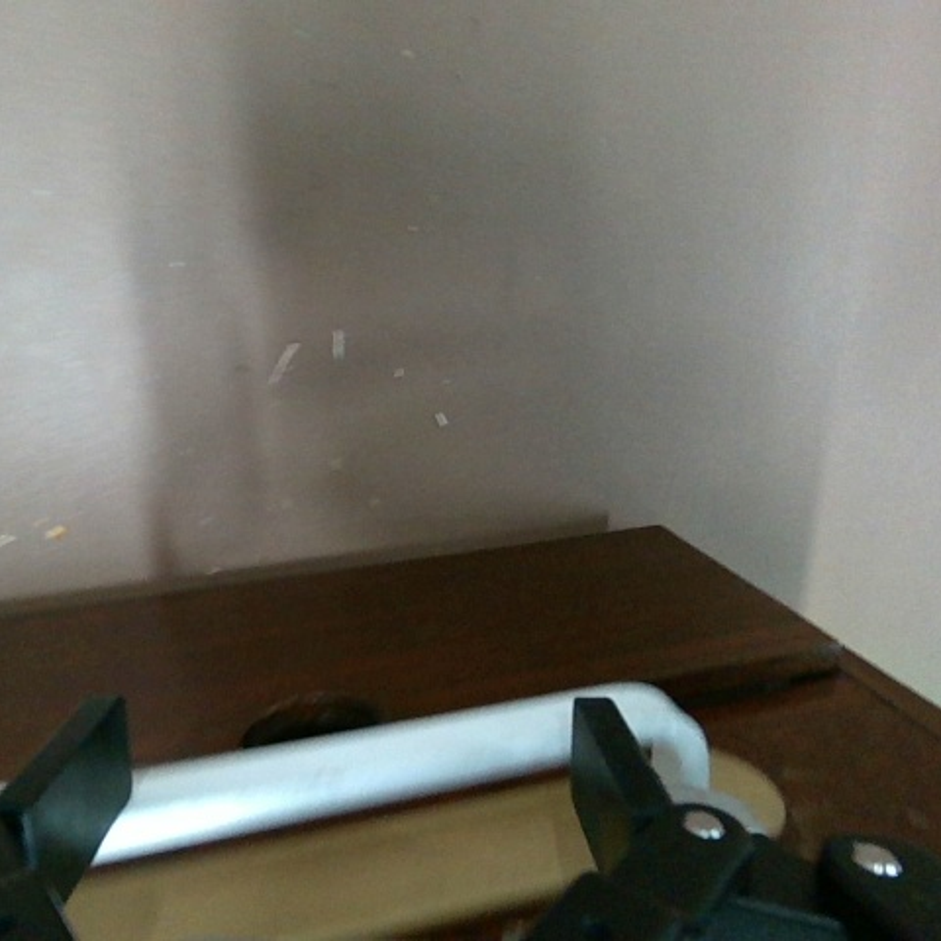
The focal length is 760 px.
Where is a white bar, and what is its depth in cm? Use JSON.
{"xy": [197, 802], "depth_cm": 14.7}
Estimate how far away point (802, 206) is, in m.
0.303
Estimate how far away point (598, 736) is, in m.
0.134
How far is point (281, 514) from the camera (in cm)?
29.5
